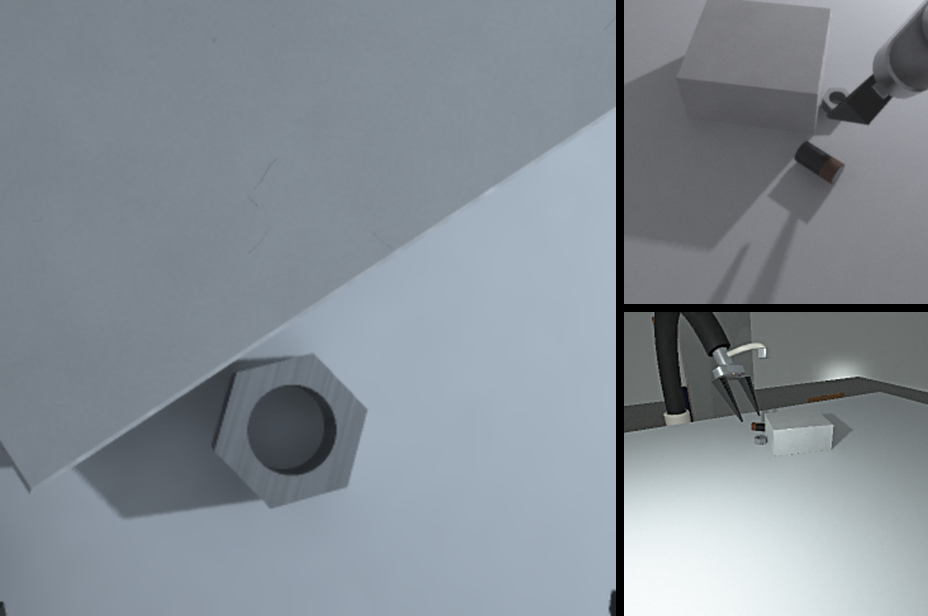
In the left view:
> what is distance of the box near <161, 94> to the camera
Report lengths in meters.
0.152 meters
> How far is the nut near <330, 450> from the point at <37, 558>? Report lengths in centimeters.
7.4 centimeters
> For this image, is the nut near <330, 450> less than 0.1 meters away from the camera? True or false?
false
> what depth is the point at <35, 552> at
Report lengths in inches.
8.3 inches
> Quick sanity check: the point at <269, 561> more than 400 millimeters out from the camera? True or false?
false
